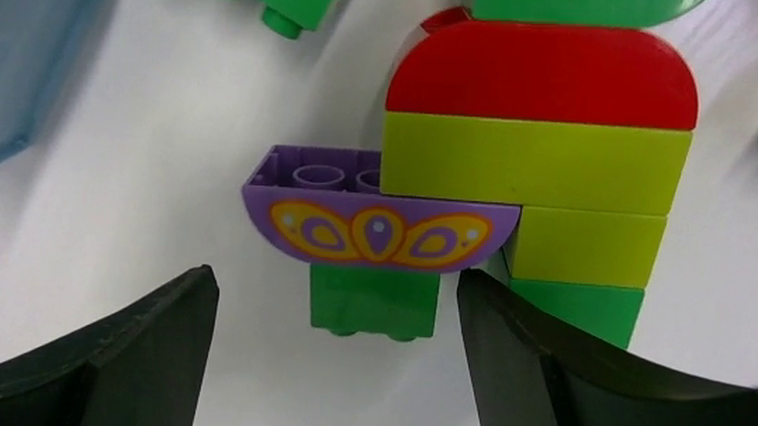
**Question:** If the photo is revealed on screen with a downward wipe, which of the purple lego seen at <315, 201> or the green lego seen at <352, 297> shows up first?
[A] the green lego [B] the purple lego
**Answer:** B

**Question:** Scanning the photo bottom row first and moving up, which gets encountered earlier, the green lego seen at <352, 297> or the purple lego seen at <315, 201>?
[A] the green lego [B] the purple lego
**Answer:** A

